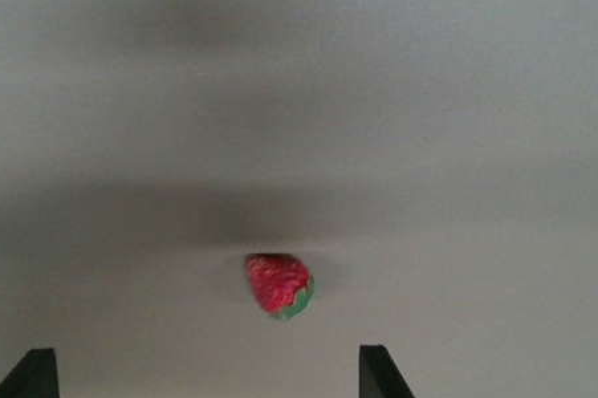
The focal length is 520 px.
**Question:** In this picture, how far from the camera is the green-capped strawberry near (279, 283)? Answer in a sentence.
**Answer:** Judging by eye, the green-capped strawberry near (279, 283) is 11 inches from the camera.

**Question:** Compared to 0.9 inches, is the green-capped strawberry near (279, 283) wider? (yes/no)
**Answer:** Yes

